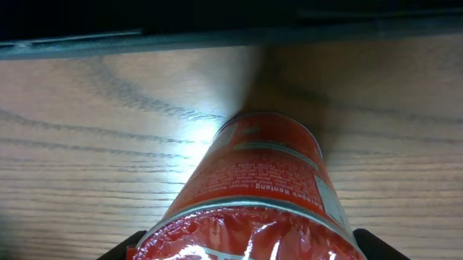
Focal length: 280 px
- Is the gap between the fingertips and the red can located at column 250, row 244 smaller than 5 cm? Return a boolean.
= true
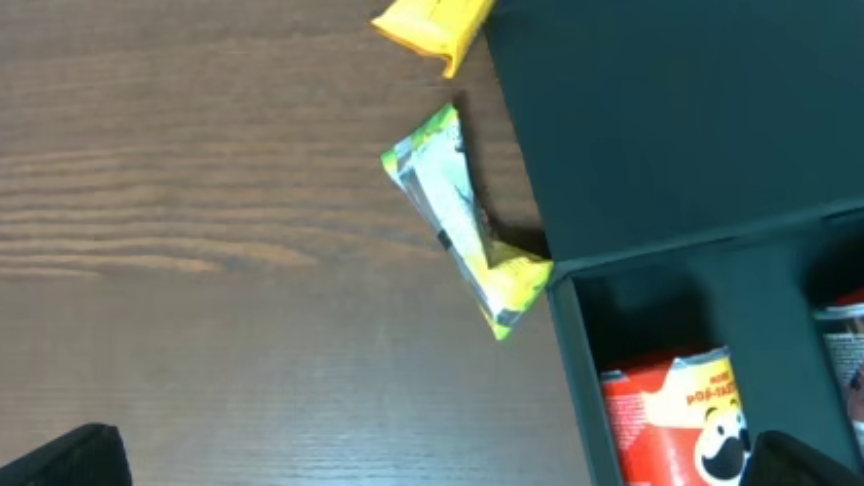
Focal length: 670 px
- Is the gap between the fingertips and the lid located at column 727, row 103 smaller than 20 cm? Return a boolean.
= false
